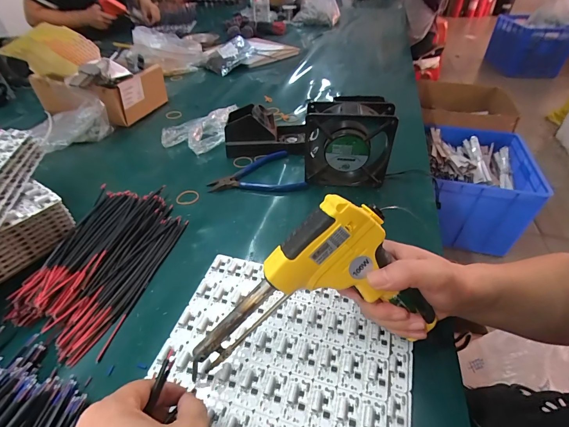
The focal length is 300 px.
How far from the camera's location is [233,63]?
0.926 metres

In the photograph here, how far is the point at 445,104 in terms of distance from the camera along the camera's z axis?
1.780 meters

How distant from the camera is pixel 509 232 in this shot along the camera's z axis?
1322 millimetres

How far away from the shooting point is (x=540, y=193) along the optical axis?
3.827 ft

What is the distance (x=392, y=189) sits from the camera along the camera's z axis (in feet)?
1.523

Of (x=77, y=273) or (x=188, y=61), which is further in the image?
(x=188, y=61)

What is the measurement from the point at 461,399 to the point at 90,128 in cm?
71.8

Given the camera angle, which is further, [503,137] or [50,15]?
[503,137]

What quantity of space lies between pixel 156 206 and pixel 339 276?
312mm

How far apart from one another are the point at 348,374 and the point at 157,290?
22.0cm

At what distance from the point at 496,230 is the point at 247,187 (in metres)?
1.316

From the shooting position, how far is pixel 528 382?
0.513 meters

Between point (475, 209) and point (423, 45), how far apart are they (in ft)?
4.493

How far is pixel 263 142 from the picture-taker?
21.12 inches

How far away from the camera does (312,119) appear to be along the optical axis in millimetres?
399

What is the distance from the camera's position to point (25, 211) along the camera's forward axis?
0.350 m

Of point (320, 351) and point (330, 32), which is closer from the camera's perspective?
point (320, 351)

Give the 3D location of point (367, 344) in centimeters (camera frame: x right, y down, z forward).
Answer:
(7.4, 11.7, 27.2)

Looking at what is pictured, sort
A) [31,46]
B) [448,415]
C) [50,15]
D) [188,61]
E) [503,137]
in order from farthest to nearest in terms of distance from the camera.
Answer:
1. [503,137]
2. [50,15]
3. [188,61]
4. [31,46]
5. [448,415]

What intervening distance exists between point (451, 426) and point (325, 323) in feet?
0.406

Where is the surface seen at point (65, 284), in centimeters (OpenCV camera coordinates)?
(-23.3, 7.5, 32.3)

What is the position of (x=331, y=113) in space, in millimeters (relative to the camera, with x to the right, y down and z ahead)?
(64, -136, 412)

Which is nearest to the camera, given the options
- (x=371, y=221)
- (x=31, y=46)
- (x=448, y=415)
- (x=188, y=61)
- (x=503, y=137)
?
(x=371, y=221)
